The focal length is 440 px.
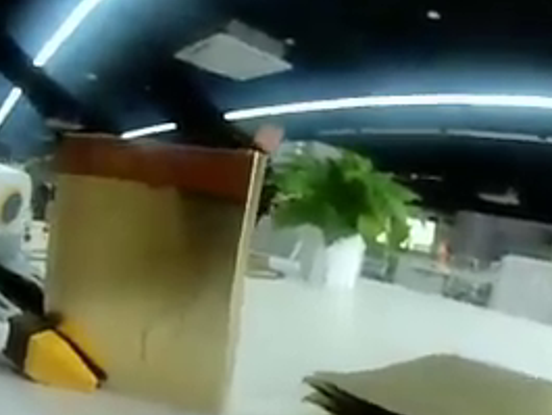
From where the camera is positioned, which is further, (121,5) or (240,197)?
(121,5)

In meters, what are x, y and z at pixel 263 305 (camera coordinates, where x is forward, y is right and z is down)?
(0.633, -0.019, 0.141)

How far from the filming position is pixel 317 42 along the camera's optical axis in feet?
13.316

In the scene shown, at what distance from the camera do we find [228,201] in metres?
0.239

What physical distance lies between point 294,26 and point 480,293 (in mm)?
2861

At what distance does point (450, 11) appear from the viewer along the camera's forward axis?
3055 millimetres

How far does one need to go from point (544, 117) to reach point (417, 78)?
4.663 feet

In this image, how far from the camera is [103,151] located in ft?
0.798

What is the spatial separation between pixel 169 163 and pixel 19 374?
0.166 meters

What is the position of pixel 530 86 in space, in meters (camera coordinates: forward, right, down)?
(3.620, 2.322, -1.255)

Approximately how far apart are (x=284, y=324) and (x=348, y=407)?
0.336 m

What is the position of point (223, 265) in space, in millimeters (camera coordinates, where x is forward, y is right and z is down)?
(239, -29, 31)

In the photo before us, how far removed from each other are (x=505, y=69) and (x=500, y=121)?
98.7 cm

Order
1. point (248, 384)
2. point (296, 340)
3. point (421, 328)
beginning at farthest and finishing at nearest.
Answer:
point (421, 328)
point (296, 340)
point (248, 384)

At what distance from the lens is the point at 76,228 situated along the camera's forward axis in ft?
0.812

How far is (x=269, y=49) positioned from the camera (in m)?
4.188

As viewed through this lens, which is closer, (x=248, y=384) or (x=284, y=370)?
(x=248, y=384)

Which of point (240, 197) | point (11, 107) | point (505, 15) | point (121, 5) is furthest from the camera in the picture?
point (11, 107)

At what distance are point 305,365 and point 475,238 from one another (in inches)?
230.63

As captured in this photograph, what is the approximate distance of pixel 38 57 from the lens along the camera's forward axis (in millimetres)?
4747

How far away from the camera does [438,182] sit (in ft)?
19.407

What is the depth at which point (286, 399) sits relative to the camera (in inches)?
11.17

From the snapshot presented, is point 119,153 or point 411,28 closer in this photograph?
point 119,153
